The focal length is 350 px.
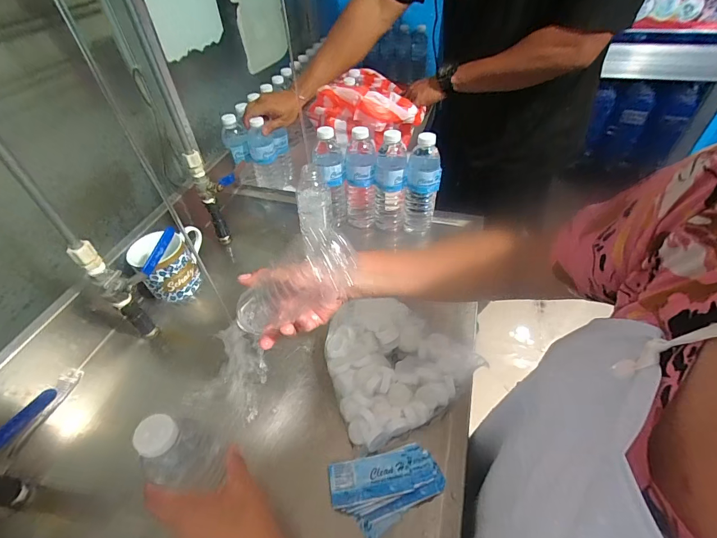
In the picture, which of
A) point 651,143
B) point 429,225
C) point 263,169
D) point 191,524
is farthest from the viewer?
point 651,143

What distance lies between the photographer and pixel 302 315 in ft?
1.391

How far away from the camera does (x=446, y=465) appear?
453mm

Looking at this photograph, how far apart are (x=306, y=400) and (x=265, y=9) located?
1087 mm

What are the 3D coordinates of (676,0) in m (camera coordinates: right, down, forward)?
(0.961, -0.813, 1.067)

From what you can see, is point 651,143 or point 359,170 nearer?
point 359,170

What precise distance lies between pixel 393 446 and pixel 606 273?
335mm

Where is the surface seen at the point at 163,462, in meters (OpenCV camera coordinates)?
(-0.167, 0.165, 0.301)

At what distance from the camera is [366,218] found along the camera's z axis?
763mm

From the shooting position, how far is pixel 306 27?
112.1cm

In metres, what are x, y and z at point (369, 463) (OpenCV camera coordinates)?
(0.015, 0.251, 0.457)

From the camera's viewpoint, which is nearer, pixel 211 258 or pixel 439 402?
pixel 439 402

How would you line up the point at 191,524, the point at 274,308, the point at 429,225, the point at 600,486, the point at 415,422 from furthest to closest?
the point at 429,225, the point at 415,422, the point at 274,308, the point at 191,524, the point at 600,486

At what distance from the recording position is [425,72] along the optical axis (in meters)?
1.505

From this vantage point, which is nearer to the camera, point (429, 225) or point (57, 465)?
point (57, 465)

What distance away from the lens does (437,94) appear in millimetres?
835

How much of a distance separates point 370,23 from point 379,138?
0.295 meters

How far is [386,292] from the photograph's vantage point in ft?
1.435

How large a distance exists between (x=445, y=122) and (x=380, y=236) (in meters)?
0.374

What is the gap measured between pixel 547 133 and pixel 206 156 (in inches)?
34.60

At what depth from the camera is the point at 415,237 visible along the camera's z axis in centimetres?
75.8

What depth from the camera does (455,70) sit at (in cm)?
79.9

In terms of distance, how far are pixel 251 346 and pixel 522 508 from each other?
0.364 meters
